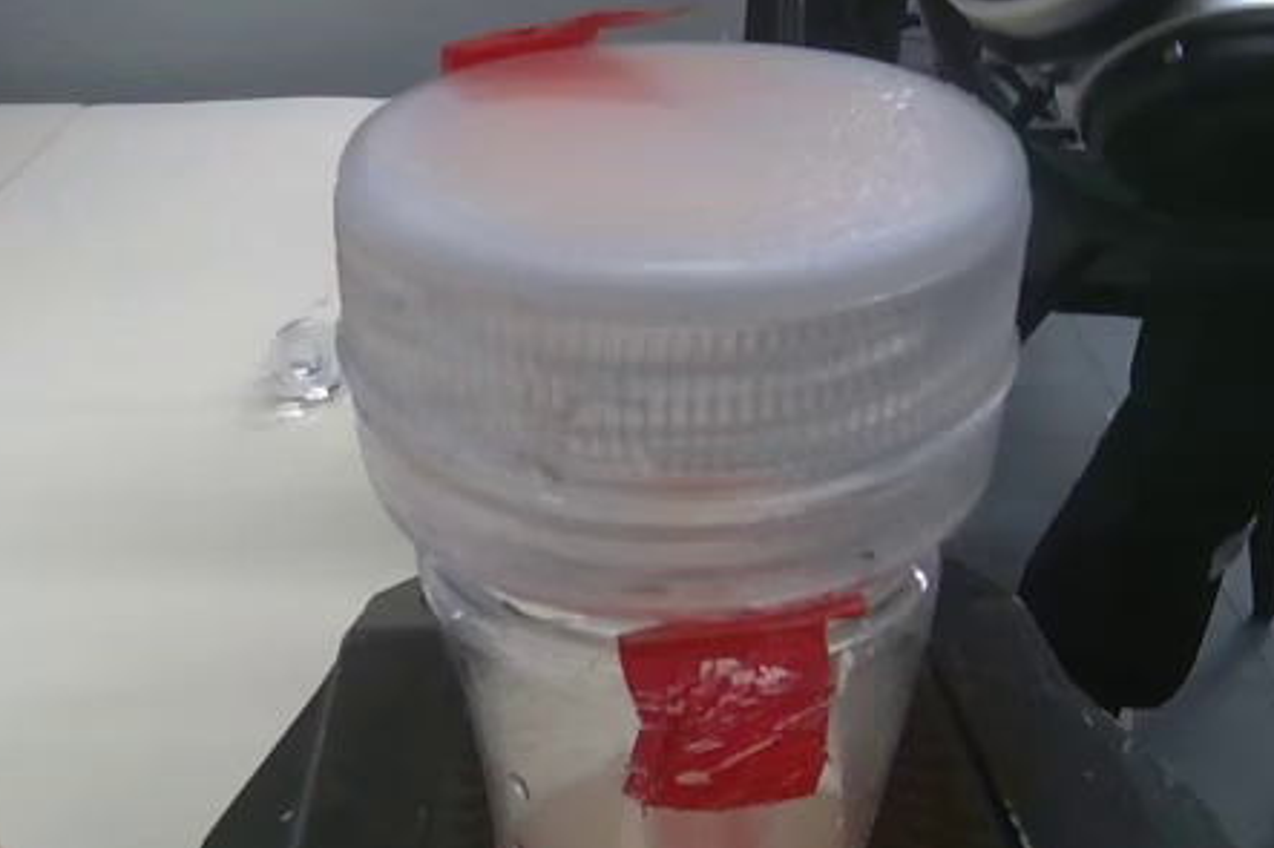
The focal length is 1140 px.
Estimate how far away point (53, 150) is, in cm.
63.2
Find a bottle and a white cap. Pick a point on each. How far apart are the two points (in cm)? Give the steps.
Bottle: pixel (766, 268), depth: about 5.3 cm
White cap: pixel (599, 375), depth: about 5.4 cm
Offset in the image plane: about 0.9 cm
Depth offset = 5.4 - 5.3 = 0.1 cm
Total distance = sqrt(offset in the image plane^2 + depth offset^2) = sqrt(0.9^2 + 0.1^2) = 0.9 cm
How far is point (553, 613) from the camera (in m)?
0.062
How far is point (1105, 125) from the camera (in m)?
0.279
